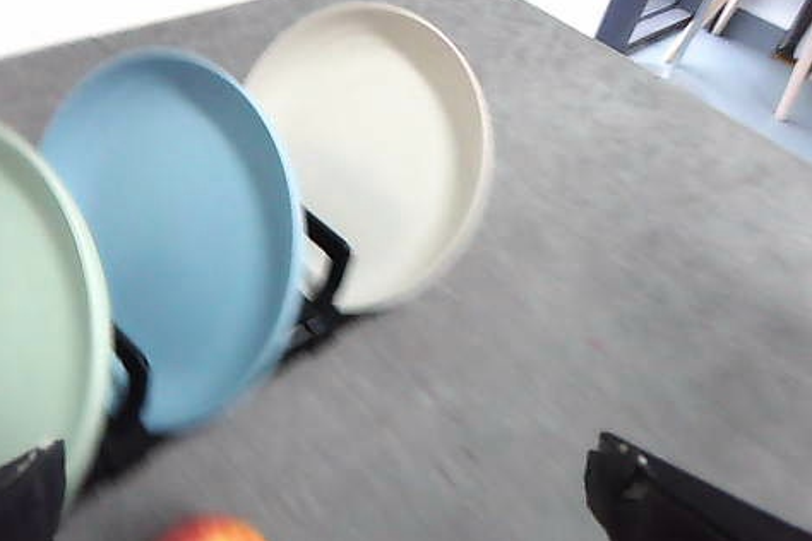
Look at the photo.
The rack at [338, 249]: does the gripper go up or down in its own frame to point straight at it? Down.
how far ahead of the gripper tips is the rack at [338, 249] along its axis Approximately 14.5 in.
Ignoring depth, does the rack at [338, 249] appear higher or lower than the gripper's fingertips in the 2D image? Higher.
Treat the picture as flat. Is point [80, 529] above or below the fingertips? Below.
